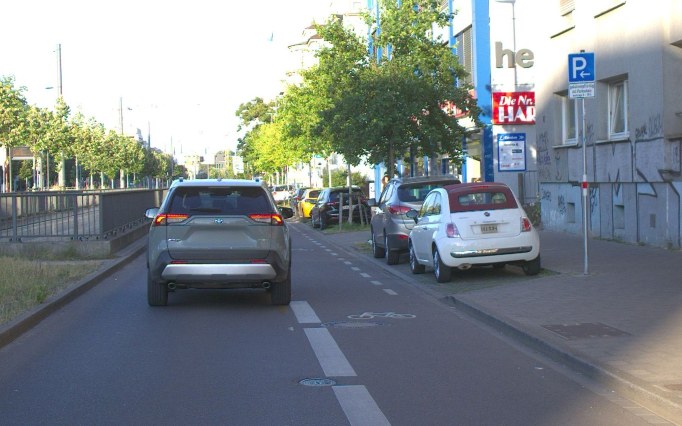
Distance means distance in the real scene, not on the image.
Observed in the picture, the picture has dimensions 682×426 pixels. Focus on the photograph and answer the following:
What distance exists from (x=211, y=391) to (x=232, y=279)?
6.50 meters

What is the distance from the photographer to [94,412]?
9540 mm

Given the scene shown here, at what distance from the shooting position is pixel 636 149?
1125 inches

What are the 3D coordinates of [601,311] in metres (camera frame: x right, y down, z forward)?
(2.84, 1.07, 15.26)

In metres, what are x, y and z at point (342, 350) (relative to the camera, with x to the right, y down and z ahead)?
(0.02, 1.29, 13.17)

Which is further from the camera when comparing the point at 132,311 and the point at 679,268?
the point at 679,268

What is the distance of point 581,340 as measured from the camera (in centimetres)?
1280

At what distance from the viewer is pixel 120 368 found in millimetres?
11898

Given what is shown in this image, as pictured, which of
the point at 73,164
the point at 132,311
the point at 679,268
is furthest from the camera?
the point at 73,164

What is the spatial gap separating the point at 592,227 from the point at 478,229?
1200cm

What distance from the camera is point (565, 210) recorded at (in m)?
35.4

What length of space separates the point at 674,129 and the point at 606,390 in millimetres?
16359

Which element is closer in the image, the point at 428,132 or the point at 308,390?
the point at 308,390

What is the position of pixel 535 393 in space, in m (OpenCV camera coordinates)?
(1.44, 1.32, 10.32)

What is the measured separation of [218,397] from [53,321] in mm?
6221

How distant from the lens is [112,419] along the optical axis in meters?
9.25

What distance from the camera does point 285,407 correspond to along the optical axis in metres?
9.78

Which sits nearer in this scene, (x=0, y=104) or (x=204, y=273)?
(x=204, y=273)

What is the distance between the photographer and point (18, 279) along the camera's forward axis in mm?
20652

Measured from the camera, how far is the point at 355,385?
10.8 metres

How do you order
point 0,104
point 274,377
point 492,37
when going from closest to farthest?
1. point 274,377
2. point 492,37
3. point 0,104

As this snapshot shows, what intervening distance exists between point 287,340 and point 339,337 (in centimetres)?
53

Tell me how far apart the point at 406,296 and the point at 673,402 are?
33.6 feet
